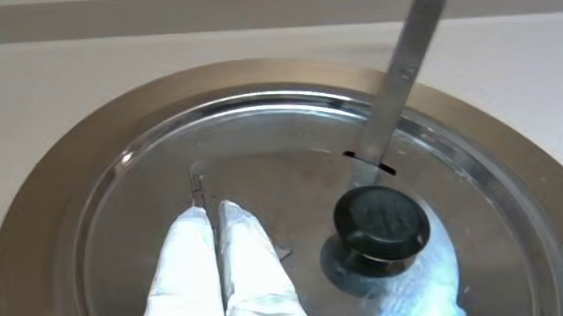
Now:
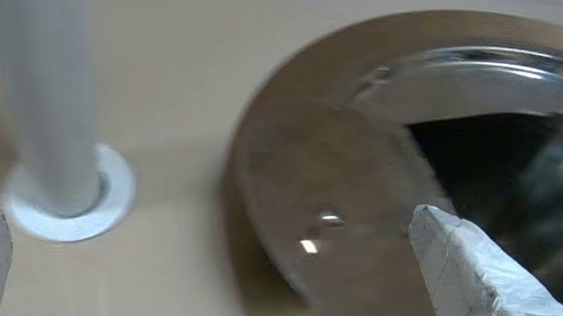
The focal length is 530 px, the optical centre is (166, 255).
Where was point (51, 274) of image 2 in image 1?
out of view
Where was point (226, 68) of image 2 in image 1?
[18, 138]
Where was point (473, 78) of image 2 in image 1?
[251, 118]
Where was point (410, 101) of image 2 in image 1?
[187, 148]
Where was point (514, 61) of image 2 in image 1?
[291, 97]
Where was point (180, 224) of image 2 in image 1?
out of view
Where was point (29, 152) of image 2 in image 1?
out of view
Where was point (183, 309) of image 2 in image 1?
out of view
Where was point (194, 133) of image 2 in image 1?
out of view
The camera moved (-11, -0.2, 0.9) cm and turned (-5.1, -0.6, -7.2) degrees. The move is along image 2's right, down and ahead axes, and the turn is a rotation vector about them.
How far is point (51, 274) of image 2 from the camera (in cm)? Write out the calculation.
Same point in image 1: out of view, so can't triangulate
Depth ≈ 23.2 cm
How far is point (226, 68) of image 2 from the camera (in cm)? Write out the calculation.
Same point in image 1: (18, 138)
Lens distortion: small
With the camera's turn undone = (18, 138) rotated by (5.1, 0.6, 7.2) degrees = (39, 70)
Shift in x = 39 - 226 = -187 px
Pixels from centre = 39 - 166 = -127 px
Depth = (focal length * move right - pixels from centre * move ahead) / shift = (530 * (-11) - (-127) * 0.9) / (-187) = (-5830 - (-114.3)) / (-187) = -5715.7 / (-187) = 30.6 cm
